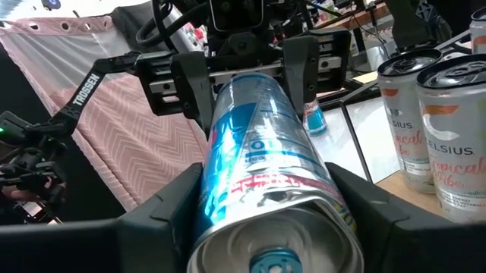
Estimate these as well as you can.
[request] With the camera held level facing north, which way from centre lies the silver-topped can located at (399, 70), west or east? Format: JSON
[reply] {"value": "east"}
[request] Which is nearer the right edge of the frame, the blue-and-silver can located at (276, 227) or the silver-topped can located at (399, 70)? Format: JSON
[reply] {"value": "the silver-topped can"}
